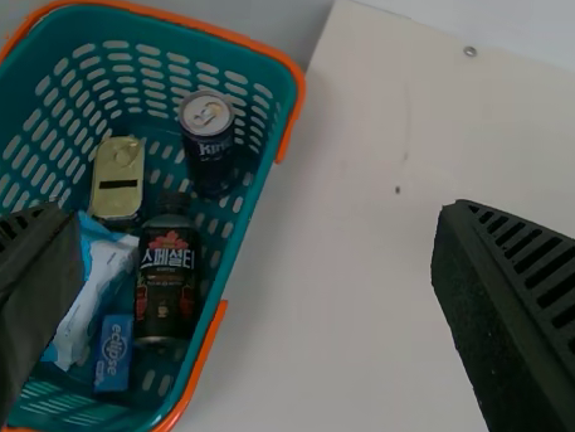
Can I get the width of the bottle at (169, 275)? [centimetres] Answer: About 6.2 cm.
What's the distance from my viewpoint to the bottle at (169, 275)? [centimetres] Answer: I'd say 49.6 cm.
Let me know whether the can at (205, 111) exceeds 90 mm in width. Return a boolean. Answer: False
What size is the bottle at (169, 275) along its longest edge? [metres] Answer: 0.165 m.
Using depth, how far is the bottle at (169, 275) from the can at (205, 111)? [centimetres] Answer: Approximately 16.9 cm.
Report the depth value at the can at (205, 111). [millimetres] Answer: I'd estimate 487 mm.
